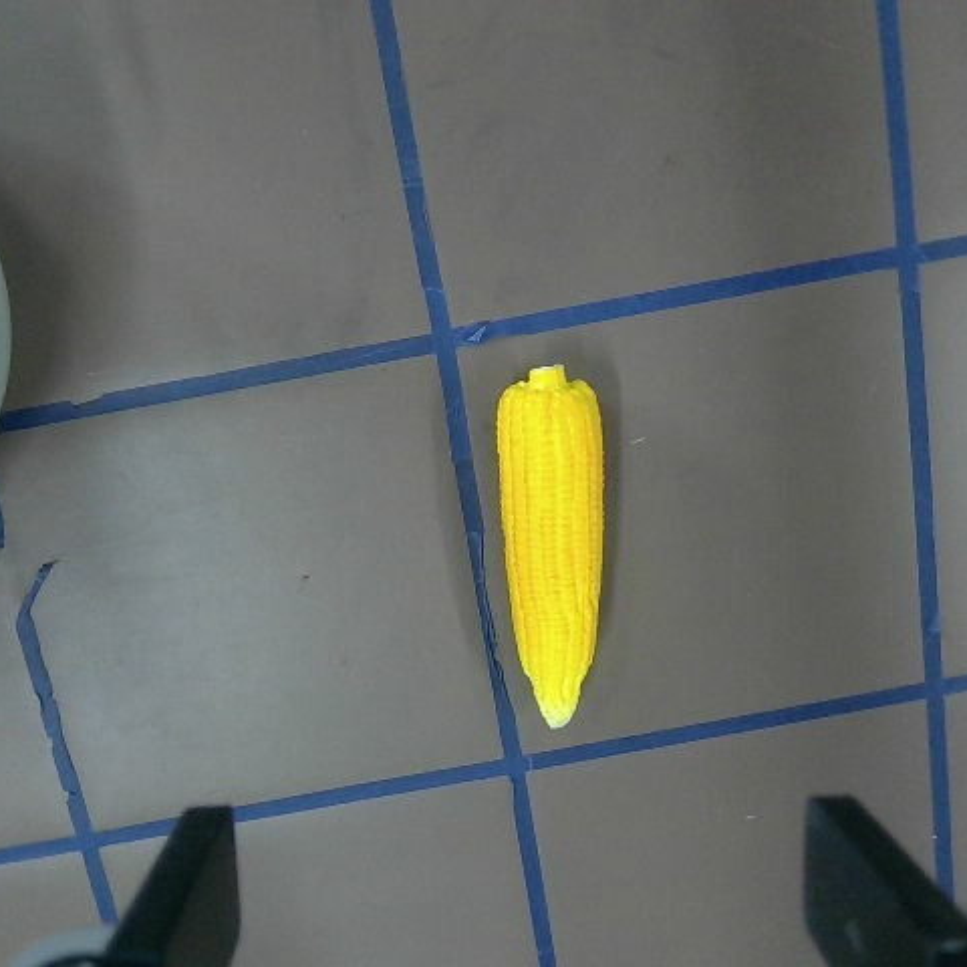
Q: How distant is the cob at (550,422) from the gripper fingertips? No need to be exact.
A: 30 cm
